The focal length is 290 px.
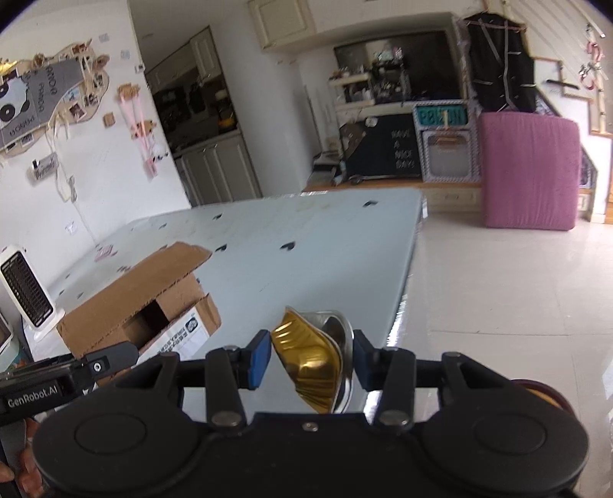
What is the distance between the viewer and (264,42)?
1.650 metres

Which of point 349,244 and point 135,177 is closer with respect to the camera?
point 349,244

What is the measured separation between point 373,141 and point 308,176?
28.06 inches

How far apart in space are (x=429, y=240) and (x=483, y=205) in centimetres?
45.5

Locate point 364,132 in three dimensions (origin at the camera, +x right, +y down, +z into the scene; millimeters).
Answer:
(387, -1005, 1957)

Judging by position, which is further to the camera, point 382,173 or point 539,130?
point 382,173

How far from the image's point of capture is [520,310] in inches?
42.02

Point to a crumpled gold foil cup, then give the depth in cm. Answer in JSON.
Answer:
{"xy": [312, 360], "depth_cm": 12.3}

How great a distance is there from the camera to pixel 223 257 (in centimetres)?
52.0

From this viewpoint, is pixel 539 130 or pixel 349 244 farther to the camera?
pixel 539 130

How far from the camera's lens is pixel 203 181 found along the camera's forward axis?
2780 mm

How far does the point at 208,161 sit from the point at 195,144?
250 mm

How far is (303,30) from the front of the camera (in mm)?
1504

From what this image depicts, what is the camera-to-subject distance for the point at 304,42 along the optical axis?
168.3cm

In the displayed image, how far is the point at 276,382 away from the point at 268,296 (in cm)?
16.5

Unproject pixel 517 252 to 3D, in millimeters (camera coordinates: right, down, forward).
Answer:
(1212, -85, 1387)

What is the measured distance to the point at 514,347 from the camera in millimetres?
932

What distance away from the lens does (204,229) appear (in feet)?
2.278
